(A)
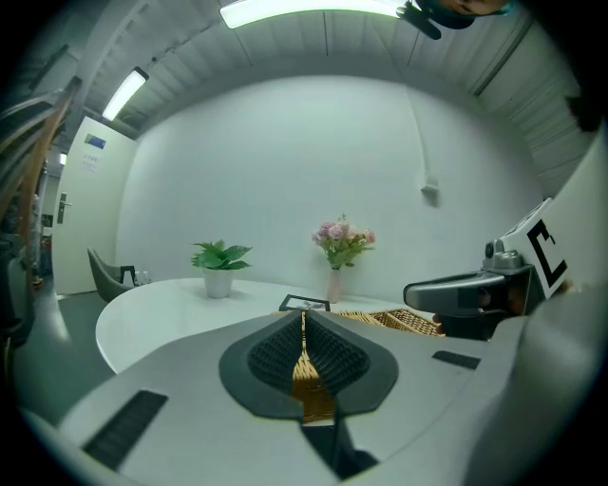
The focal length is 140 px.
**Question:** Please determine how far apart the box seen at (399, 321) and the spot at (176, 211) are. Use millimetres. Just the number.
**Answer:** 1304

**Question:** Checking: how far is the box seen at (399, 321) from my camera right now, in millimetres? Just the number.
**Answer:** 237

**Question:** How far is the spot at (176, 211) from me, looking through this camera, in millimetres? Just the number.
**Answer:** 818

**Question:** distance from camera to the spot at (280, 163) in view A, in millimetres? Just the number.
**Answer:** 706

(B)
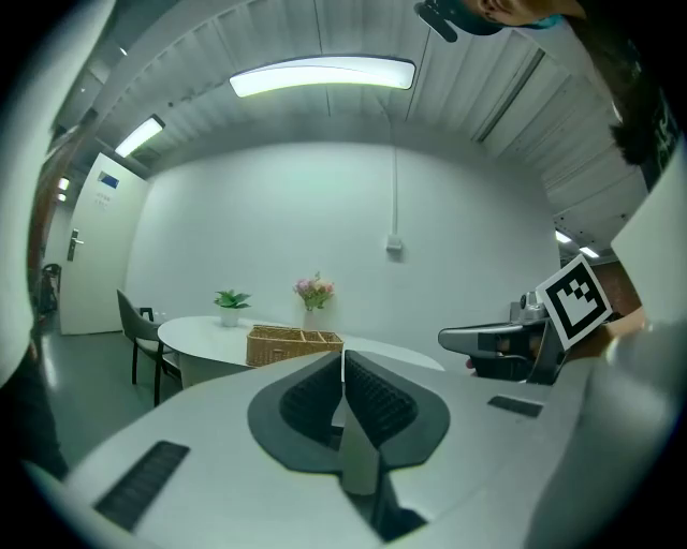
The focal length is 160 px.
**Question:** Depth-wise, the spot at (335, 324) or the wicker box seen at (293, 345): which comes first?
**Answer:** wicker box seen at (293, 345)

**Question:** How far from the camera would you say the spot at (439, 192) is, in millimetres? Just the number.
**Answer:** 1050

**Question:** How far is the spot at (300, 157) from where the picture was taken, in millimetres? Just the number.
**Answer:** 1139

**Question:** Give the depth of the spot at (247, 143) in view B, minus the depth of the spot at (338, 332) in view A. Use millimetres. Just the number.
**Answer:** 1135

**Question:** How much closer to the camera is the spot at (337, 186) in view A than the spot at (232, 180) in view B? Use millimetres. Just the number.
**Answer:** 492

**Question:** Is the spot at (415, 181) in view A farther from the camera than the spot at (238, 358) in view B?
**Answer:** yes

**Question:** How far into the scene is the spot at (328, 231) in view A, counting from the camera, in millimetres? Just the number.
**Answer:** 474

